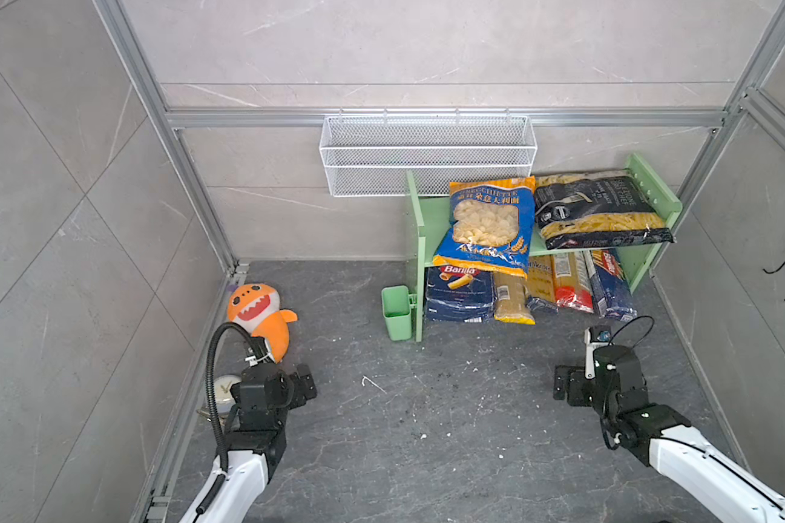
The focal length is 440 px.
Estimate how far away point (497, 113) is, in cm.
92.0
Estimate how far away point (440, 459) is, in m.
0.882
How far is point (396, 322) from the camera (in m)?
1.003
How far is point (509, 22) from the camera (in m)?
0.805
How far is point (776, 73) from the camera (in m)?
0.845
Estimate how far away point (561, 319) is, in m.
1.104
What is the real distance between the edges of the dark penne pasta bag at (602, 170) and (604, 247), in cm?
17.8
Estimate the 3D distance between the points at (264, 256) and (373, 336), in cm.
45.0
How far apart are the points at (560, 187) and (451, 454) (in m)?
0.588
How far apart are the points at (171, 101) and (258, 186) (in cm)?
25.4
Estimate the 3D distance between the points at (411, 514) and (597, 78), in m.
0.932
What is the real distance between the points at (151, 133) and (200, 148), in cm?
10.7
